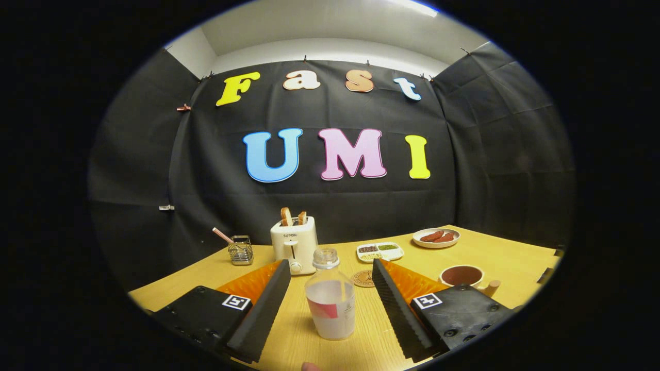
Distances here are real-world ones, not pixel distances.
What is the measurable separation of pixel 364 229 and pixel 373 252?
0.281m

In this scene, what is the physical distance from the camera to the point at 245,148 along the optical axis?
2.419 ft

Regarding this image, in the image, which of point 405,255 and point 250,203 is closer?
point 405,255

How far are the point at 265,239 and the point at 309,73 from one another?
1159 millimetres

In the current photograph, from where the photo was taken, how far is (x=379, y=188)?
83.4cm

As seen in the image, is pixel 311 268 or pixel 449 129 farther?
pixel 449 129

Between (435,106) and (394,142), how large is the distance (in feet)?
2.207

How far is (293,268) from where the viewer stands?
392 mm

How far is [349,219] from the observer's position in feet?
2.600

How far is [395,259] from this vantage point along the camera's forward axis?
451 millimetres

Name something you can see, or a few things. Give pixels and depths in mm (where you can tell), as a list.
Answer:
- cup (461, 275): 191 mm
- divided tray (380, 251): 522 mm
- bottle (330, 294): 162 mm
- wooden table (479, 252)
- round coaster (364, 278): 366 mm
- wire holder (241, 250)

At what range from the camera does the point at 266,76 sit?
2.557 feet

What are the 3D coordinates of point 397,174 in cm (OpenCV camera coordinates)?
(34.0, -10.7, 86.4)

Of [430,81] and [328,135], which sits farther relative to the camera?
[430,81]

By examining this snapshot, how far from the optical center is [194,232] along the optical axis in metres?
0.655

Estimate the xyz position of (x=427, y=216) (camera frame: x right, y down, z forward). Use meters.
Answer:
(0.548, 0.163, 0.889)

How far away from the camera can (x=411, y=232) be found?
856 mm

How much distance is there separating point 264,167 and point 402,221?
77.7 centimetres
